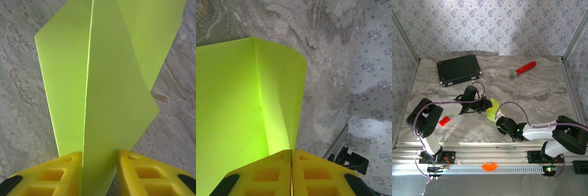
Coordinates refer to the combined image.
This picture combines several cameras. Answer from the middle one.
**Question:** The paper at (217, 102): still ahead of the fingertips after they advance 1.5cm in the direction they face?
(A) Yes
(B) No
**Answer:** (A) Yes

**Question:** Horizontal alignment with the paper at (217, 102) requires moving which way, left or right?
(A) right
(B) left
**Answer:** (B) left

